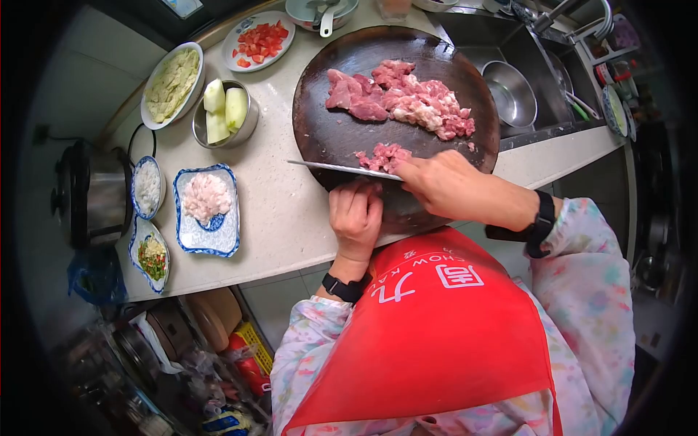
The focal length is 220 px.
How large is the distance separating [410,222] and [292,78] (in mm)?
361

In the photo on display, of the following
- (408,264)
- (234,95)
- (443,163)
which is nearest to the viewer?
(443,163)

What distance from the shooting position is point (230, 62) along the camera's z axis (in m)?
0.352

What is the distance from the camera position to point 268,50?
0.346 meters

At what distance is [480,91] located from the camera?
340 mm

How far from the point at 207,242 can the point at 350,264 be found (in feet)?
1.045

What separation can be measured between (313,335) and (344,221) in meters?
0.181

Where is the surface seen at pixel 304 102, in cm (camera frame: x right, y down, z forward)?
(-8.5, -18.6, 34.4)

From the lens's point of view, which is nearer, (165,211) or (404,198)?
(404,198)

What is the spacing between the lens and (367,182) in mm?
333

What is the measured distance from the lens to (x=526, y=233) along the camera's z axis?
0.193 metres

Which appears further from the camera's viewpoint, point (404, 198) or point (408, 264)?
point (404, 198)

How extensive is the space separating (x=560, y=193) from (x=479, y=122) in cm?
159.1

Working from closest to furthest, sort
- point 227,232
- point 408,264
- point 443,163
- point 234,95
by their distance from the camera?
1. point 443,163
2. point 408,264
3. point 234,95
4. point 227,232

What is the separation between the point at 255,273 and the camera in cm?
41.6

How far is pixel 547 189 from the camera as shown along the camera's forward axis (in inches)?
50.73

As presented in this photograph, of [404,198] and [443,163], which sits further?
[404,198]

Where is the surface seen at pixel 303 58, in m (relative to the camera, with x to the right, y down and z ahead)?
(-0.106, -0.318, 0.376)

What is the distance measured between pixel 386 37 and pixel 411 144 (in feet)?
0.761

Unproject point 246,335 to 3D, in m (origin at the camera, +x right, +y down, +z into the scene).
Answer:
(-0.706, 0.811, 1.168)

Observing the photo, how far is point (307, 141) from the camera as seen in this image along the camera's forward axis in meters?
0.349

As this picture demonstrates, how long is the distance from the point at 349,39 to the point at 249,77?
0.737ft

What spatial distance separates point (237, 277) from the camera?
0.419 metres
